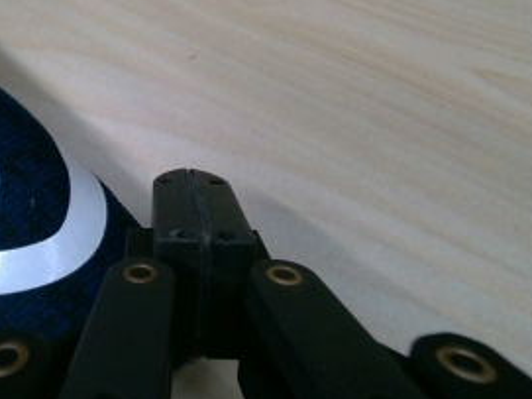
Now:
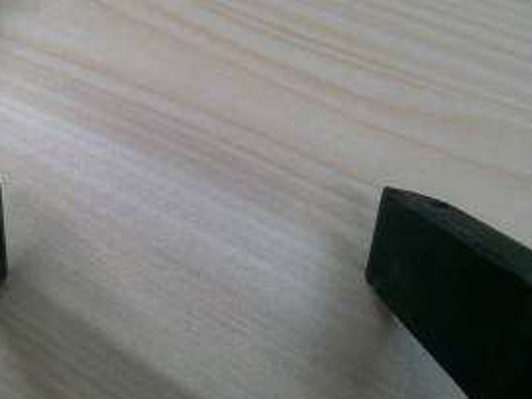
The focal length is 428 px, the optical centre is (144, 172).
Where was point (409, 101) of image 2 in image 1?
out of view
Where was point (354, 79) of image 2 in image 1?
out of view
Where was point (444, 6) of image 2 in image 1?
out of view
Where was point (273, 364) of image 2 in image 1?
out of view
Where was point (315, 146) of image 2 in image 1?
out of view
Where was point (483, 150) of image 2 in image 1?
out of view
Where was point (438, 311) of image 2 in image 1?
on the gripper
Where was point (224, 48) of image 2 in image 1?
out of view
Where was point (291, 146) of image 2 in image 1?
out of view
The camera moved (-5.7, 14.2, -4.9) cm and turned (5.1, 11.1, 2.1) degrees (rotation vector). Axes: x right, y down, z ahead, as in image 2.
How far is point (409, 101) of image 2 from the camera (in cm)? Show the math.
In image 1: out of view, so can't triangulate
Depth ≈ 12.8 cm
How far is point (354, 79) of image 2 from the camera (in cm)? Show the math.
In image 1: out of view, so can't triangulate
Depth ≈ 13.2 cm
